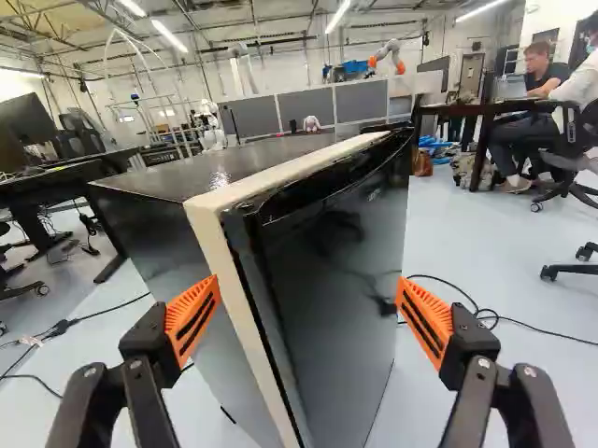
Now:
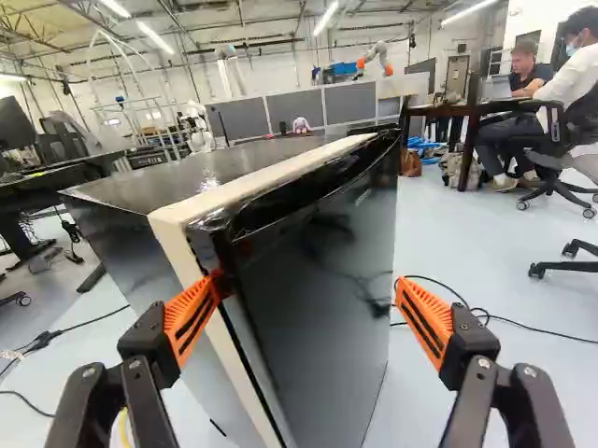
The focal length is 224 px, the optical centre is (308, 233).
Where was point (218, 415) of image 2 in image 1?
[229, 401]
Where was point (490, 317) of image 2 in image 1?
[499, 318]
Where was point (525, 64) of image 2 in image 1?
[540, 64]
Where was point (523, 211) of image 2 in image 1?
[537, 213]
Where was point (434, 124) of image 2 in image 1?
[446, 123]
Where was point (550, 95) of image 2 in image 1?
[566, 95]
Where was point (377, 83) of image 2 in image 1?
[388, 81]
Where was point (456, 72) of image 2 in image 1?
[470, 70]
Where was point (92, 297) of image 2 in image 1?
[108, 287]
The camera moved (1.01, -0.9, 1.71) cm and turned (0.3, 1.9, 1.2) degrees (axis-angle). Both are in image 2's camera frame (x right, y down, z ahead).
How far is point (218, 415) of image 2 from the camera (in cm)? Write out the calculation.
Same point in image 1: (229, 401)
Lens distortion: small
Without the rotation = (229, 401) rotated by (-0.3, -1.9, -1.2) degrees = (224, 407)
Shift in y = 407 − 415 = -8 px, too small to triangulate
Estimated depth ≈ 53.2 cm
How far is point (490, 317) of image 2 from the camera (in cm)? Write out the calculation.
Same point in image 1: (499, 318)
Lens distortion: small
Without the rotation = (499, 318) rotated by (-0.3, -1.9, -1.2) degrees = (489, 313)
Shift in y = 313 − 317 = -4 px, too small to triangulate
Estimated depth ≈ 95.8 cm
